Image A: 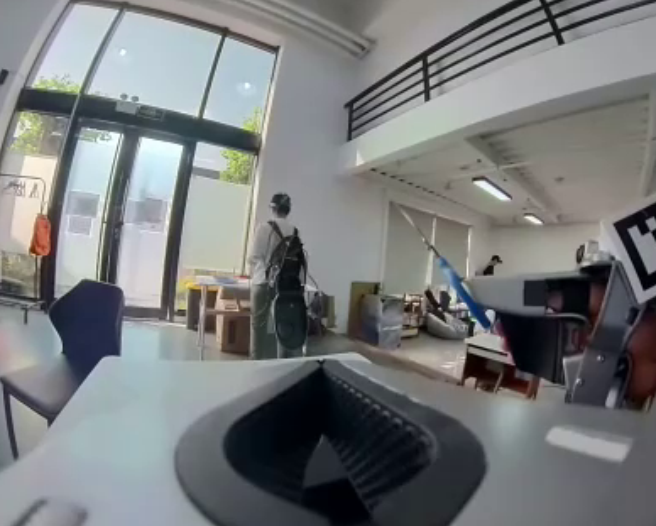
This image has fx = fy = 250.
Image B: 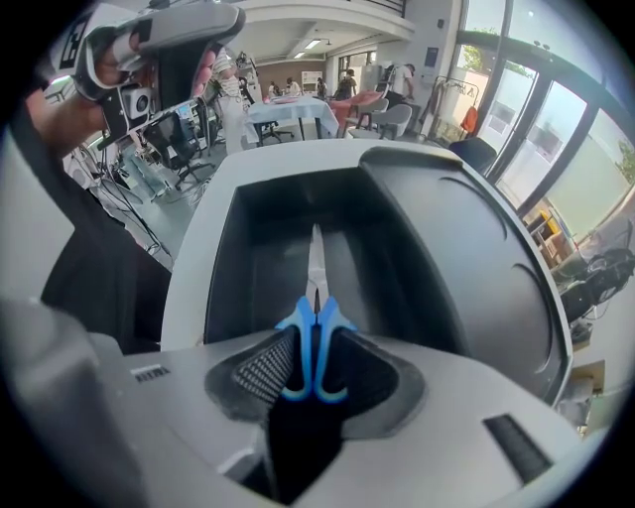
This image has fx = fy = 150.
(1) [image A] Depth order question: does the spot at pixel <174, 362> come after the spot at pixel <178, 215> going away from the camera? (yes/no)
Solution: no
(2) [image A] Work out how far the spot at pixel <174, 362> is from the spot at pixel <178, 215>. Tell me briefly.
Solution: 3.01 meters
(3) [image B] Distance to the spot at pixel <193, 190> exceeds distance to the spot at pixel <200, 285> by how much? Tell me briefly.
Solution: Roughly 1.45 meters farther from the camera.
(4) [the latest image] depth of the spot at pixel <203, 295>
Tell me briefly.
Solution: Its depth is about 0.13 meters.
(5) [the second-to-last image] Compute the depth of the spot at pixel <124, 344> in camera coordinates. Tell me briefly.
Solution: Its depth is about 2.12 meters.
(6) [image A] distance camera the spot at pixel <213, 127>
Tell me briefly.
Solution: 3.08 meters from the camera.
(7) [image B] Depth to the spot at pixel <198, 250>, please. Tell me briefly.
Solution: Roughly 0.16 meters.
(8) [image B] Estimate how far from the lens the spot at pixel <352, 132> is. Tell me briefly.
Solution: That's 1.21 meters.
